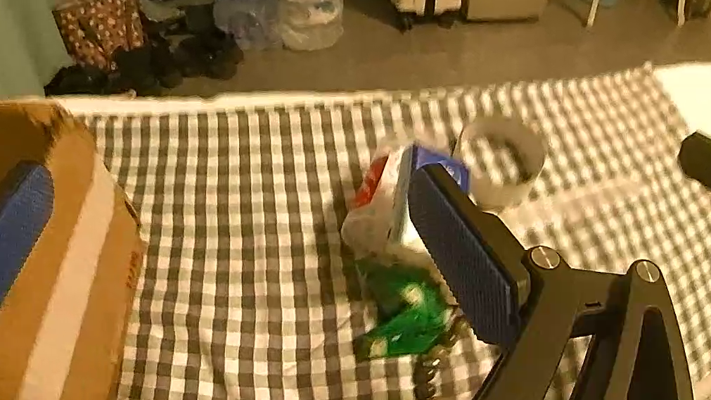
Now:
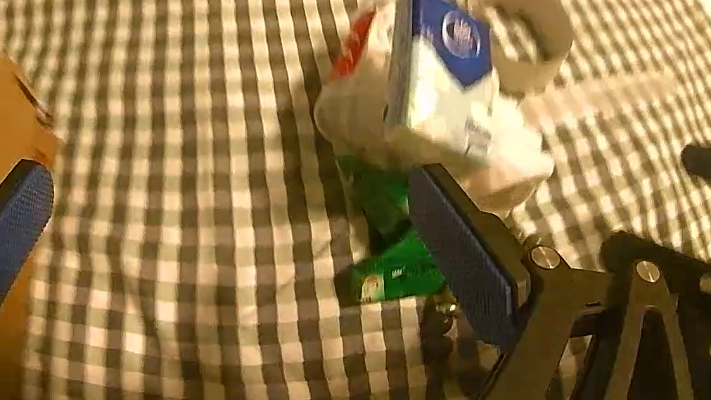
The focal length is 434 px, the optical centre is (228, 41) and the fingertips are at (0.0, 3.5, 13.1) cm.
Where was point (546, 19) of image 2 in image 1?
[527, 146]
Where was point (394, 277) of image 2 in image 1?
[394, 341]
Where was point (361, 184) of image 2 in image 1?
[372, 278]
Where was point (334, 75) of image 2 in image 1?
[356, 202]
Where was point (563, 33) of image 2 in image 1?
[538, 158]
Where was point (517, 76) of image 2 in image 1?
[498, 195]
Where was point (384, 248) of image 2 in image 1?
[387, 320]
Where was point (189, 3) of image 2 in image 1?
[245, 138]
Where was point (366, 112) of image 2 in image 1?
[377, 230]
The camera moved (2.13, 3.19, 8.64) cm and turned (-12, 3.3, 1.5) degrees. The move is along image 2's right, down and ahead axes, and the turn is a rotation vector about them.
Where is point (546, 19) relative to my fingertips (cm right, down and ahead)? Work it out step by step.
Match in image 1: (527, 146)
Lens distortion: too large to triangulate
Estimated depth ≈ 23.8 cm
Right of the camera ≈ 21.7 cm
Down from the camera ≈ -1.5 cm
From the fingertips = (right, down, depth) - fingertips = (21.7, -1.5, 23.8) - (0.0, 3.5, 13.1) = (21.7, -5.0, 10.7) cm
Between the fingers? no
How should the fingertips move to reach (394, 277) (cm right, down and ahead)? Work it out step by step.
Match in image 1: (394, 341)
Lens distortion: too large to triangulate
Estimated depth ≈ 15.4 cm
Right of the camera ≈ 7.0 cm
Down from the camera ≈ 10.0 cm
From the fingertips = (right, down, depth) - fingertips = (7.0, 10.0, 15.4) - (0.0, 3.5, 13.1) = (7.0, 6.5, 2.3) cm
Between the fingers? no
